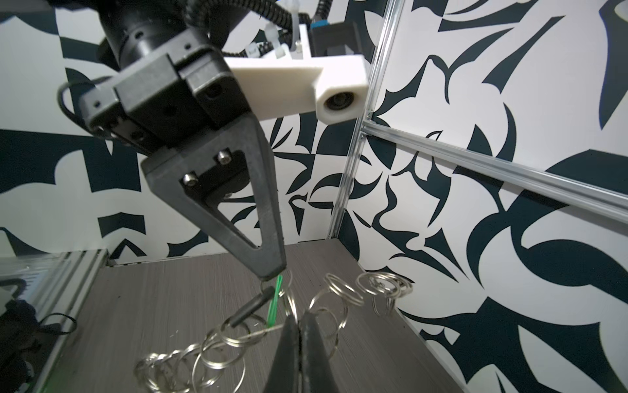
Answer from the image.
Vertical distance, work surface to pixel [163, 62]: 45.5 cm
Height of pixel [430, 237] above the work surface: 20.4 cm
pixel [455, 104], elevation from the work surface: 49.1 cm
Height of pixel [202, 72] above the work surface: 45.5 cm
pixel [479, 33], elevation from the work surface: 61.8 cm
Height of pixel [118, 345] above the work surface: 0.0 cm
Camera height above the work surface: 45.6 cm
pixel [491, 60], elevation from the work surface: 57.2 cm
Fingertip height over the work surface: 37.1 cm
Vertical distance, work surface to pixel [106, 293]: 0.0 cm
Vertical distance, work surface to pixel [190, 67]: 45.6 cm
